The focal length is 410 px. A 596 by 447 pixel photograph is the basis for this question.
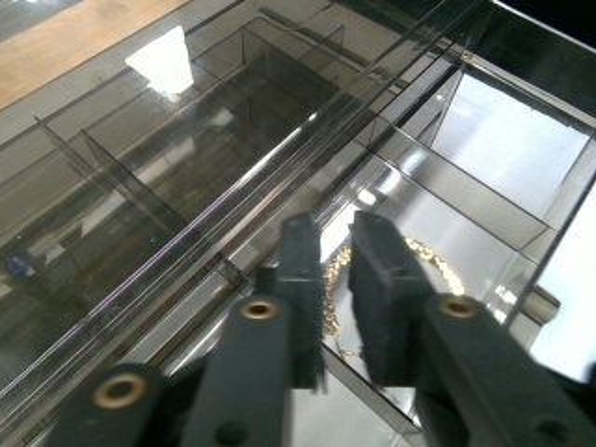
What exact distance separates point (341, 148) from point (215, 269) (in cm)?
5.7

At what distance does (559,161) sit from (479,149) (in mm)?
48

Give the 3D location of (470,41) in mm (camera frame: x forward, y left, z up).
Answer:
(178, -76, 80)

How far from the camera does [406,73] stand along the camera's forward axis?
14.1cm

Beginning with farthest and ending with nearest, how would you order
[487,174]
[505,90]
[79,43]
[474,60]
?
[79,43] > [505,90] > [487,174] > [474,60]

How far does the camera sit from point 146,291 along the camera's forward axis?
3.56 inches

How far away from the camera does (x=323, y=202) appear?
5.92 inches

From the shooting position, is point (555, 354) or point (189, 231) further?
point (555, 354)

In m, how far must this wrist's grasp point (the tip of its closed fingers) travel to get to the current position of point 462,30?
0.11

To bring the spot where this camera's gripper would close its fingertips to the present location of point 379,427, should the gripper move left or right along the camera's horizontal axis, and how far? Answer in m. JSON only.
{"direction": "right", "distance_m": 0.027}

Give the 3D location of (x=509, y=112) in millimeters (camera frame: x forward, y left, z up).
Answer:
(269, -140, 73)

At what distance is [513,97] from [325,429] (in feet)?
0.80

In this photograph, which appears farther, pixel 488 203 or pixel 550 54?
pixel 550 54

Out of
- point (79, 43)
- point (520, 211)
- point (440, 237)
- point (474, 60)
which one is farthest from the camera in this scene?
point (79, 43)

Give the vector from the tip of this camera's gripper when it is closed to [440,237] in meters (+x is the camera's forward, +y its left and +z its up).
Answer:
(0.105, -0.069, 0.000)

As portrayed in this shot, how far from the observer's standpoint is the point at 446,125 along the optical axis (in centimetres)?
25.9

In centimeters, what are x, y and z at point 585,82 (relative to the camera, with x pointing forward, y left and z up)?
(15.7, -11.1, 5.4)

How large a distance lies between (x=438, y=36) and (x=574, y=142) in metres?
0.17

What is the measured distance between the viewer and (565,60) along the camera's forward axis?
156 millimetres

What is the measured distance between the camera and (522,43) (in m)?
0.16

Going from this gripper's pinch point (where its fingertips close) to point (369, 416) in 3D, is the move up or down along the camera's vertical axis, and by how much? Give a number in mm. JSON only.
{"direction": "down", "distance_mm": 75}

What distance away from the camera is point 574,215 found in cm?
11.2

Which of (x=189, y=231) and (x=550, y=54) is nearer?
(x=189, y=231)

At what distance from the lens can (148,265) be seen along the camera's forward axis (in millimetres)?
92

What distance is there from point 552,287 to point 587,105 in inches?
3.65

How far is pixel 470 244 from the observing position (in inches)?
8.56

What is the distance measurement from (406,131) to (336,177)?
5.6cm
